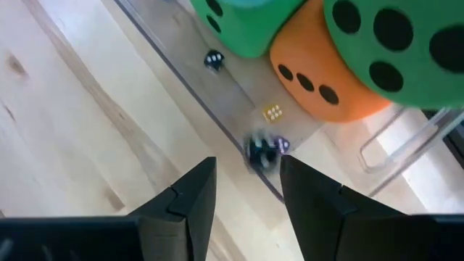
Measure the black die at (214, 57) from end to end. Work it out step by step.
Physical size ≈ 1.6 cm
Edges: (210, 68), (218, 51)
Size in pixels = √((218 - 210)² + (68 - 51)²) = 19 px
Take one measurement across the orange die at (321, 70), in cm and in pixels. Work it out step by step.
Physical size ≈ 7.8 cm
Edges: (288, 21), (354, 120)
Size in pixels = √((354 - 288)² + (120 - 21)²) = 119 px
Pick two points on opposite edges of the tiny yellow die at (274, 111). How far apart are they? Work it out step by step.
Physical size ≈ 1.7 cm
Edges: (264, 117), (281, 109)
Size in pixels = √((281 - 264)² + (117 - 109)²) = 19 px
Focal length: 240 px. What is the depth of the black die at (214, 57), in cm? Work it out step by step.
Distance from the camera = focal length × physical size / size in pixels = 240 × 1.6 / 19 = 20.2 cm
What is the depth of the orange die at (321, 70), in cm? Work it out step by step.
Distance from the camera = focal length × physical size / size in pixels = 240 × 7.8 / 119 = 15.7 cm
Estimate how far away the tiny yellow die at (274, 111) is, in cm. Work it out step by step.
Distance from the camera = focal length × physical size / size in pixels = 240 × 1.7 / 19 = 21.5 cm
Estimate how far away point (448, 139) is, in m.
0.22
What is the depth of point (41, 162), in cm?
20.3
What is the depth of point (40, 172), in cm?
20.3
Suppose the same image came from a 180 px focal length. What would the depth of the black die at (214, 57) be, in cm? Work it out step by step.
Distance from the camera = focal length × physical size / size in pixels = 180 × 1.6 / 19 = 15.2 cm
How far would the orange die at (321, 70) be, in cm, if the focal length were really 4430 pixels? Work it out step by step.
Distance from the camera = focal length × physical size / size in pixels = 4430 × 7.8 / 119 = 290.4 cm
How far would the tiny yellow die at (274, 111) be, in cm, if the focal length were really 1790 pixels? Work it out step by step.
Distance from the camera = focal length × physical size / size in pixels = 1790 × 1.7 / 19 = 160.2 cm
